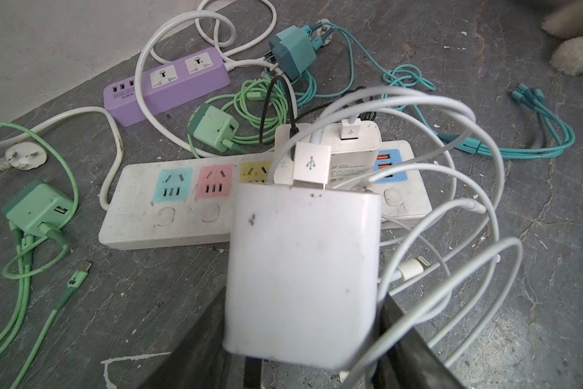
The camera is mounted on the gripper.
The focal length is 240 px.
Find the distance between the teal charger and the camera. Close to 294 millimeters.
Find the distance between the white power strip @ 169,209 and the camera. Close to 219 millimeters.
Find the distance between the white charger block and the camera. Close to 73 millimeters.
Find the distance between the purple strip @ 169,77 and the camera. Close to 316 millimeters.
